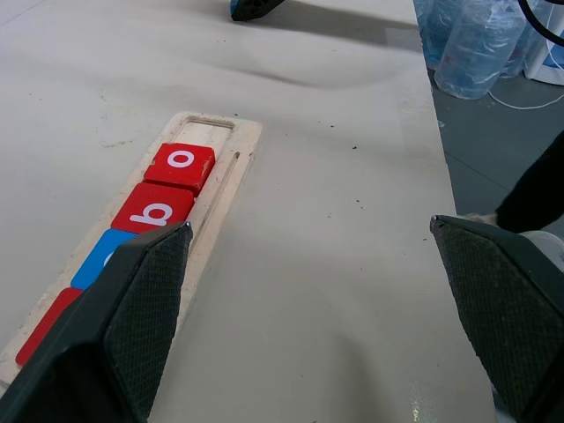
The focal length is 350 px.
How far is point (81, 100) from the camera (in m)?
0.245
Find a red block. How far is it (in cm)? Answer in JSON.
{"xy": [153, 206], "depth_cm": 17.2}
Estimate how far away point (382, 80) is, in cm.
27.6
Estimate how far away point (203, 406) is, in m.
0.123
